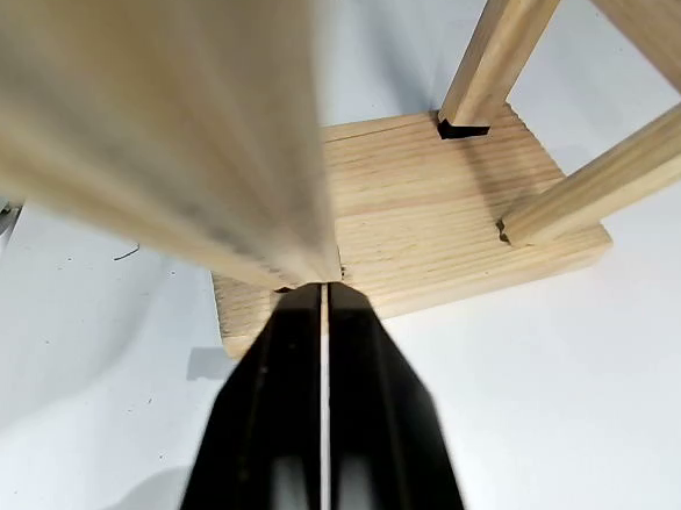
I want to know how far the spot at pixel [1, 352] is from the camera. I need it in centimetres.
17.5 cm

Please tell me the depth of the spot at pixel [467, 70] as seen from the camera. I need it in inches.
8.9 in

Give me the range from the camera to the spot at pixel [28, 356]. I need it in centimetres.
17.6 cm

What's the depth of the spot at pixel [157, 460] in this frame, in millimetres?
156 mm

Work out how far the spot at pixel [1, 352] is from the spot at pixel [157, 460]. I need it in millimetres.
103 mm

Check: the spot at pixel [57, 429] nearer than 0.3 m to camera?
Yes

